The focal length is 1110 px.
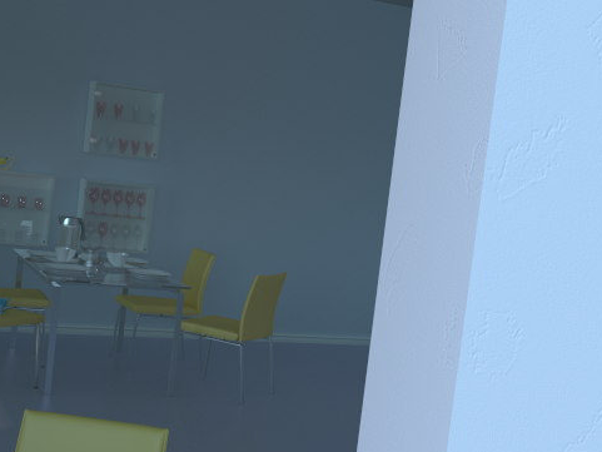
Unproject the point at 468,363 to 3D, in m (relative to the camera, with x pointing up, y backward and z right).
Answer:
(-0.14, -1.11, 0.17)

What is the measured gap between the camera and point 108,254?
252 inches

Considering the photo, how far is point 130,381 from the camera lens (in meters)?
6.24

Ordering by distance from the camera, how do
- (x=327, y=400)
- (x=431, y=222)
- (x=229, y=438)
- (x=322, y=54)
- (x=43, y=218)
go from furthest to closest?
(x=322, y=54), (x=43, y=218), (x=327, y=400), (x=229, y=438), (x=431, y=222)

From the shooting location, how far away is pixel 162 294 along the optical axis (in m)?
7.65

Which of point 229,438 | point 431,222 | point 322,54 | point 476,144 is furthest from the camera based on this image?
point 322,54

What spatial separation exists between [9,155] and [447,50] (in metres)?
6.32

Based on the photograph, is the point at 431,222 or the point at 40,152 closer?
the point at 431,222

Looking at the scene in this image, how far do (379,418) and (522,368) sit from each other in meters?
0.20

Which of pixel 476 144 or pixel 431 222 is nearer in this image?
pixel 476 144

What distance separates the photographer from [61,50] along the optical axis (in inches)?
285

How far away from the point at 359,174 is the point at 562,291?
22.9 ft

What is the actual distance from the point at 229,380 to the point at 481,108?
556 centimetres

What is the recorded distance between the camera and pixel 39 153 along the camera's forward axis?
7.25 meters

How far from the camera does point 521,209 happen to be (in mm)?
1110

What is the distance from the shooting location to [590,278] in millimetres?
1152

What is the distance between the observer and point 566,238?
44.7 inches

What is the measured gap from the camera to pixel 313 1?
25.7 feet

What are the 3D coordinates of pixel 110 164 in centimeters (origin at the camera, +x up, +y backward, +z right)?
(39, -742, -122)

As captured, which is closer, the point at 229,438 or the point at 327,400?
the point at 229,438

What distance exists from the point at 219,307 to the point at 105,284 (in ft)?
6.58

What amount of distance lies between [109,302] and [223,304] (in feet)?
2.57

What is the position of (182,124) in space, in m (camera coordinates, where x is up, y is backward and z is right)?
(0.67, -7.58, -0.78)
